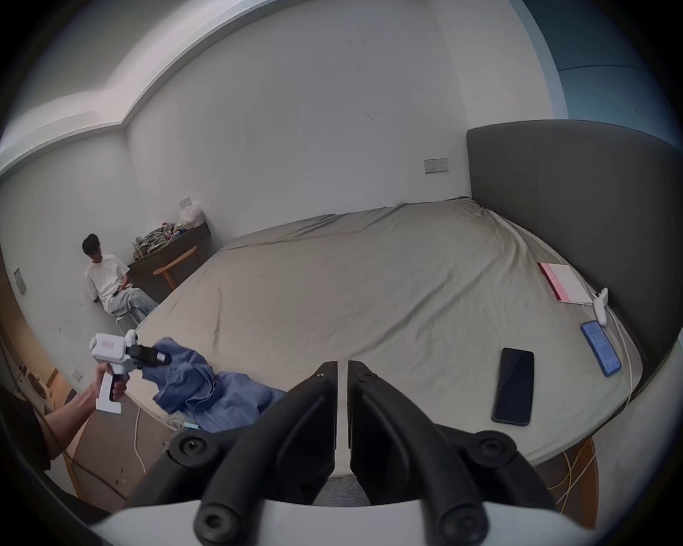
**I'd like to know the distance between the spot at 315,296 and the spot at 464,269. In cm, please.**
49.3

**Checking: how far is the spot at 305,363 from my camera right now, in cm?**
43.8

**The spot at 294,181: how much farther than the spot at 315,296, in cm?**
75.7

